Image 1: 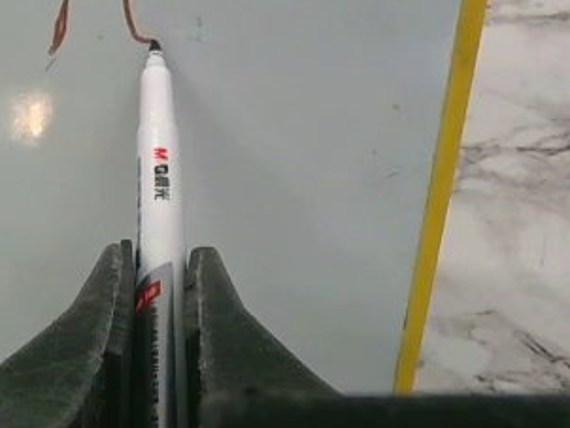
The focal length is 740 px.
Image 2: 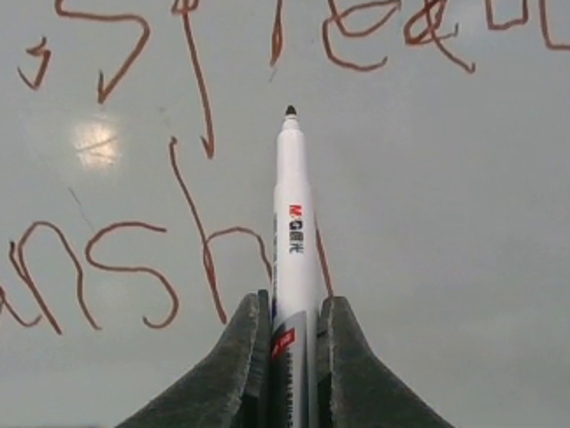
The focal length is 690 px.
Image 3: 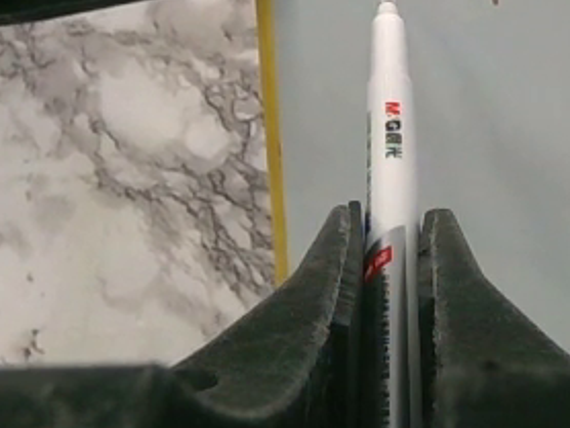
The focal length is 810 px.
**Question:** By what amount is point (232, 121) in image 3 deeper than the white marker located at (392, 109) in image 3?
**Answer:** Depth difference is 0.305 meters.

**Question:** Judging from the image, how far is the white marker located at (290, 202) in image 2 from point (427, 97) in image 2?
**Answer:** Best guess: 0.074 meters.

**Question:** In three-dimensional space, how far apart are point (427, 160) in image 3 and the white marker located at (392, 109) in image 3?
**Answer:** It comes to 0.072 meters.

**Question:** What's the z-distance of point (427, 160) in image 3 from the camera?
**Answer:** It's about 0.228 meters away.

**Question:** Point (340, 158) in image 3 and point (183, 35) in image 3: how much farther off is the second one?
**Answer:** My estimate is 0.259 meters.

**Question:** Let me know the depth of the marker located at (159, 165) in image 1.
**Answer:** 0.155 meters or so.

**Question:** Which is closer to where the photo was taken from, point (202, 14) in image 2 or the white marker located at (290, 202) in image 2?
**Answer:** Looks like the white marker located at (290, 202) in image 2.

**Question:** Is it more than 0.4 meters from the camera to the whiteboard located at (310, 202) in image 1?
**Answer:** No.

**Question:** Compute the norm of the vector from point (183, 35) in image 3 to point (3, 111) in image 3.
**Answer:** The distance is about 0.120 meters.

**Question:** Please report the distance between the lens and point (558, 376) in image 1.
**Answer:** 0.350 meters or so.

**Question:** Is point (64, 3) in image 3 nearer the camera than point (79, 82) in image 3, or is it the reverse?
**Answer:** The nearer one is point (64, 3) in image 3.

